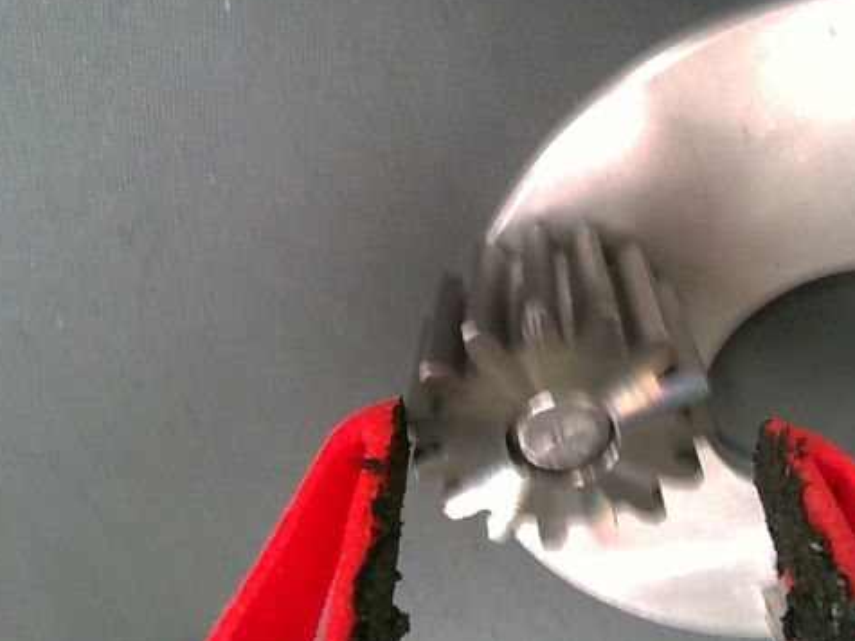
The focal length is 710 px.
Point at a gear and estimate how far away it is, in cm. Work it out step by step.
Pixel: (560, 393)
Opposite edges: (411, 422), (694, 344)
Apparent size = sqrt((694 - 411)**2 + (422 - 344)**2) = 294 px
Real size ~ 3.7 cm
Depth = focal length * real size / apparent size = 710 * 3.7 / 294 = 8.9 cm
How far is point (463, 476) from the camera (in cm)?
9.4
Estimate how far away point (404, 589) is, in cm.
16.9
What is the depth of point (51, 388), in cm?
13.8
